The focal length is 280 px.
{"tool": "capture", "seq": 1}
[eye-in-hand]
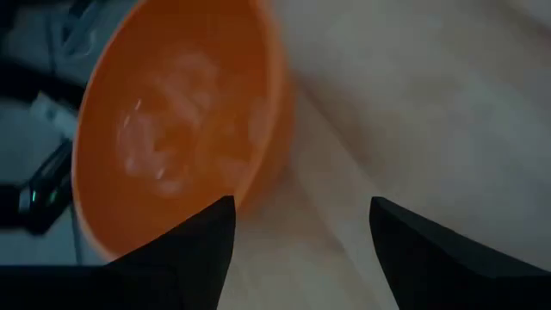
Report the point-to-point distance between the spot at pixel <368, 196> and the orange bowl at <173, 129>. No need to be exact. 7 inches
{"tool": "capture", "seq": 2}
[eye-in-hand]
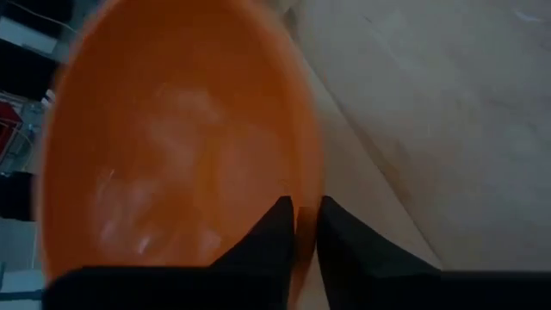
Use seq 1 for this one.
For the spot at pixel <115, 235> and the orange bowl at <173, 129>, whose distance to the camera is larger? The orange bowl at <173, 129>
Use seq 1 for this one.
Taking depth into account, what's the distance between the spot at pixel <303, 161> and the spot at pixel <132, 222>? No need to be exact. 5 inches
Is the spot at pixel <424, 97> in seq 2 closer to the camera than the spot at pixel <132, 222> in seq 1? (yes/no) Yes
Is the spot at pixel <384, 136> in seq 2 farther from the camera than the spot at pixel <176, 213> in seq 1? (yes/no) No
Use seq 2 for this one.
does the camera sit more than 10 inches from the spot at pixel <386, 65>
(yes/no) No
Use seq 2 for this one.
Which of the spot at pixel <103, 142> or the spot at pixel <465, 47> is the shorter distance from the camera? The spot at pixel <465, 47>
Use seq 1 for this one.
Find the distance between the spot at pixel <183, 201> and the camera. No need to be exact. 9 inches
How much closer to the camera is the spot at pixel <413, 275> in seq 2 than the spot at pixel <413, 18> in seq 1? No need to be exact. 6 inches
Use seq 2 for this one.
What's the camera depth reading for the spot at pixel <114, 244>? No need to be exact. 7 inches
